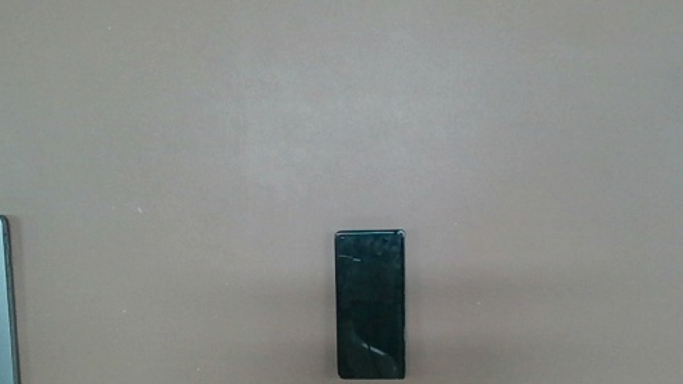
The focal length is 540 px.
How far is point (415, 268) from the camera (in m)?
0.565
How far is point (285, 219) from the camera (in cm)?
56.3
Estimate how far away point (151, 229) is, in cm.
56.7
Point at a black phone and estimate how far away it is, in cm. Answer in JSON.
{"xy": [369, 257], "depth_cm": 55.4}
